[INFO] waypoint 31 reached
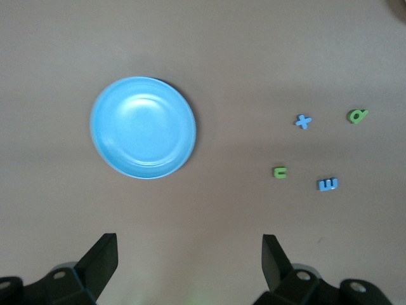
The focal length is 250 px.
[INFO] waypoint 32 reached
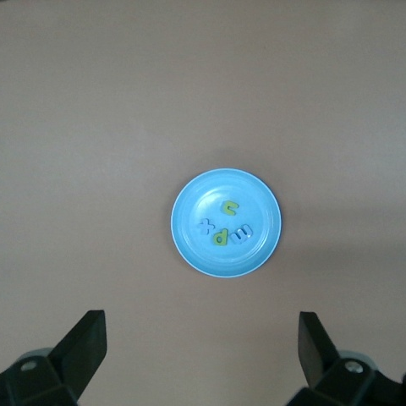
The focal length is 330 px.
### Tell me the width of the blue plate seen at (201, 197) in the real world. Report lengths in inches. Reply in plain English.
Just about 7.9 inches.

